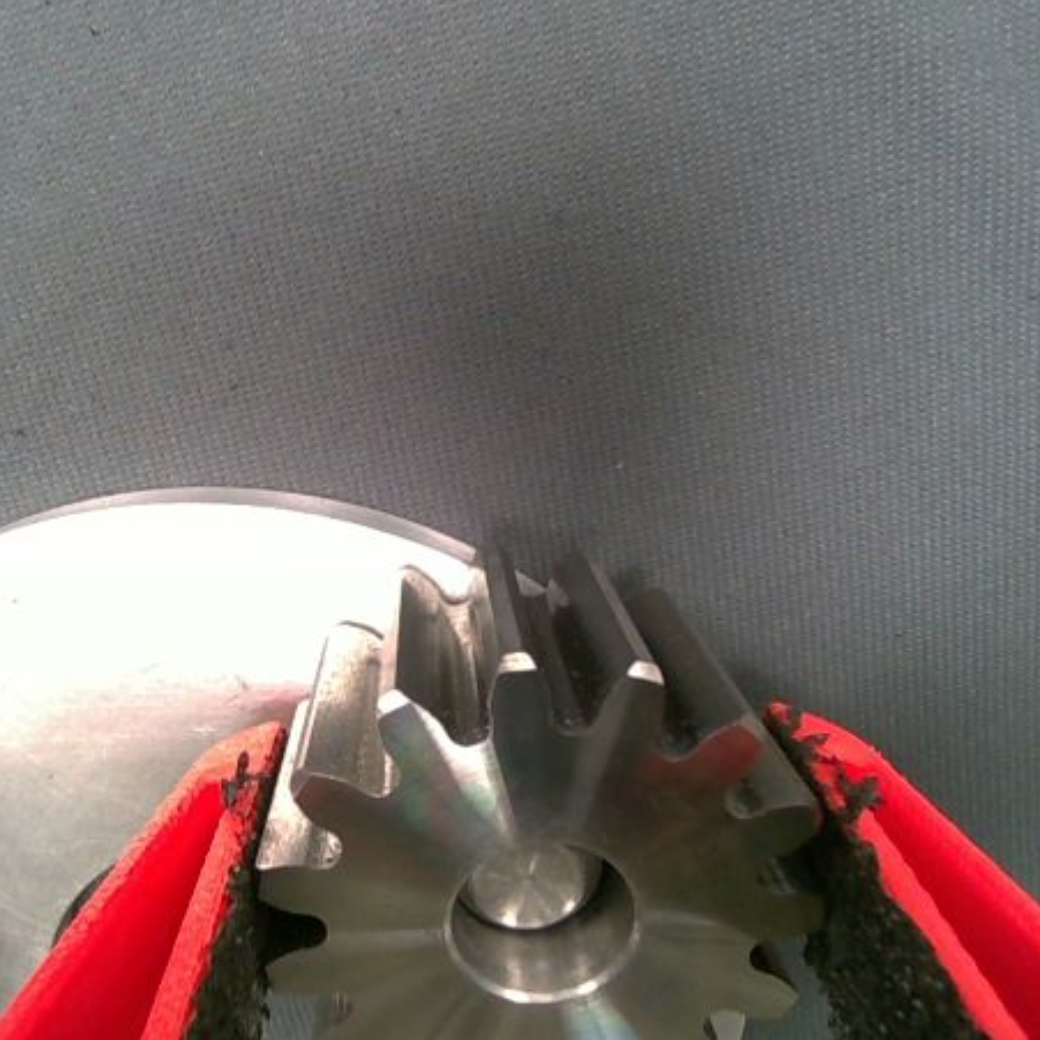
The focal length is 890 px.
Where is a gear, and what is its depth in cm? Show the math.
Position in the image: (536, 810)
Endpoints: (270, 815), (817, 815)
Apparent size = 817 − 270 = 547 px
Real size ≈ 4.7 cm
Distance from the camera = focal length × real size ÷ apparent size = 890 × 4.7 ÷ 547 = 7.6 cm
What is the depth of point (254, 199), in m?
0.093
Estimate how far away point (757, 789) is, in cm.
7.5
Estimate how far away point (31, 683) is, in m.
0.101
